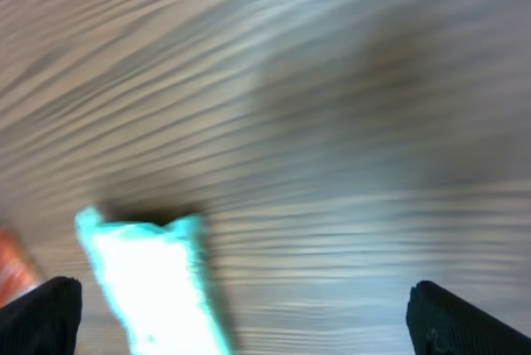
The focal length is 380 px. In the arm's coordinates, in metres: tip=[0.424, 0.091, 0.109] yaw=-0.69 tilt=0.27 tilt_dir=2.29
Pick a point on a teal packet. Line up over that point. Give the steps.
Teal packet: pixel (152, 276)
Going straight down, the gripper lands at: (305, 147)
Error right in the image ≈ -0.083 m
Error up in the image ≈ -0.082 m
Image right, in the arm's axes = (cos(yaw), sin(yaw)) = (cos(-0.69), sin(-0.69)) = (0.771, -0.637)
Image up, in the arm's axes = (-sin(yaw), cos(yaw)) = (0.637, 0.771)
Move = error right × image right + error up × image up = -0.083 × (0.771, -0.637) + (-0.082) × (0.637, 0.771) = (-0.116, -0.010) m
New position = tip + move = (0.424, 0.091) + (-0.116, -0.010) = (0.308, 0.081) m
Length of the move = √((-0.116)² + (-0.010)²) = 0.116 m
Lined up before moving (within 0.02 m)? 0.116 ≥ 0.02, so no
